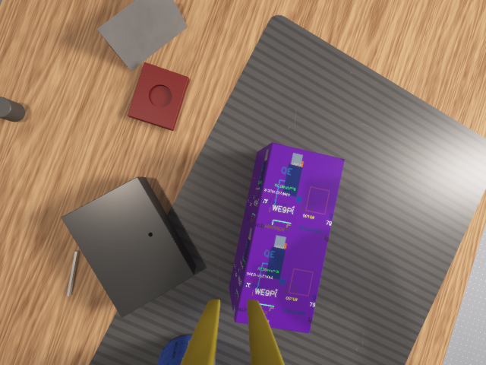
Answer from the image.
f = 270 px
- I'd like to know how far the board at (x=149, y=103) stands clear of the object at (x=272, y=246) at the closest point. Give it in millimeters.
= 102
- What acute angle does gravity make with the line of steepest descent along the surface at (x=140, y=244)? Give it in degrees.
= 90
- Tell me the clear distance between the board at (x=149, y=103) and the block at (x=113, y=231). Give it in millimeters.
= 61
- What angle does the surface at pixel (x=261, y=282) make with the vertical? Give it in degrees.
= 90
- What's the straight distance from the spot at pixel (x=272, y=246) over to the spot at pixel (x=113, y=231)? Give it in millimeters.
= 162
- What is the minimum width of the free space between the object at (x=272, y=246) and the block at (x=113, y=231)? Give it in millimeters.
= 44
